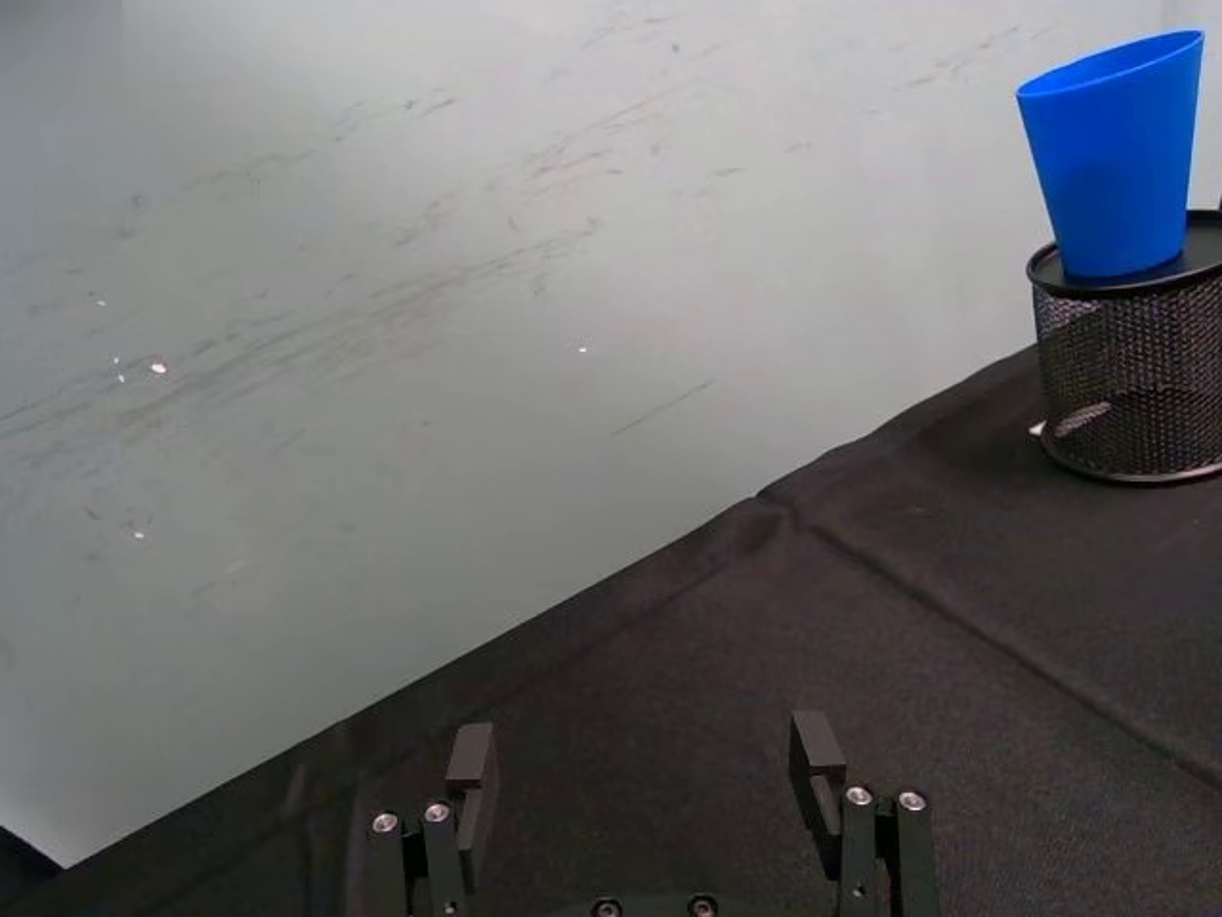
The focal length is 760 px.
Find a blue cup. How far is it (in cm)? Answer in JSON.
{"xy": [1110, 119], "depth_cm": 28.3}
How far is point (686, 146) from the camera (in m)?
0.675
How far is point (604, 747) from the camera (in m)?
0.322
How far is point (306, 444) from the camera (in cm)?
63.7
